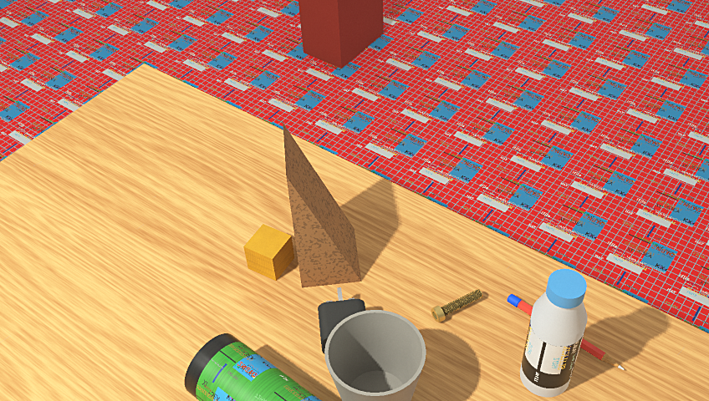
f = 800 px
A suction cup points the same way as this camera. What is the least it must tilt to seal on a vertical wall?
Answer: 46°.
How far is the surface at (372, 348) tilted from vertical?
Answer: 10°.
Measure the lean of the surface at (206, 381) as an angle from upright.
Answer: 45°.
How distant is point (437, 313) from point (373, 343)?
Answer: 83 mm.
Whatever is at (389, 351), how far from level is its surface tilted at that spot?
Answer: 80°.
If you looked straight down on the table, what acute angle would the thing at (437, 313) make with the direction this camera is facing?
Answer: 63°.
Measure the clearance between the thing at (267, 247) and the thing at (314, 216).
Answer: 5 mm.
